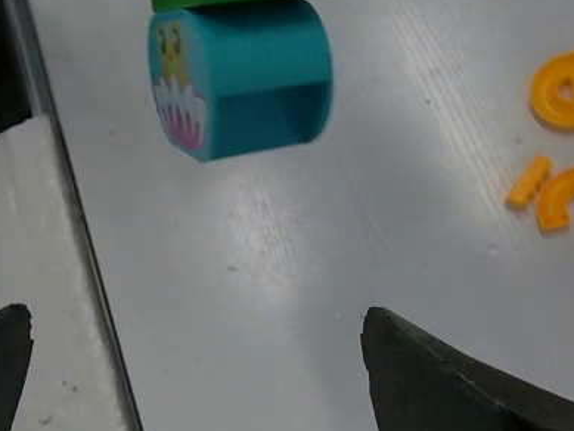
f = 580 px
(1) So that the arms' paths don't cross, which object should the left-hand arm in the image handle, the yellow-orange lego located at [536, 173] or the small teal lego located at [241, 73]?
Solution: the small teal lego
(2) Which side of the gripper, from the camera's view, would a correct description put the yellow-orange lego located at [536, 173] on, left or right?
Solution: right
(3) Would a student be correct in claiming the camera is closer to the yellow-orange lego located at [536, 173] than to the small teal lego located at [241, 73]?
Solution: no
